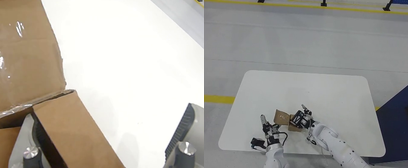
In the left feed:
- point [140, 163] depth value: 0.182 meters.
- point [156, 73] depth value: 0.293 meters.
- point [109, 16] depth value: 0.368 meters.
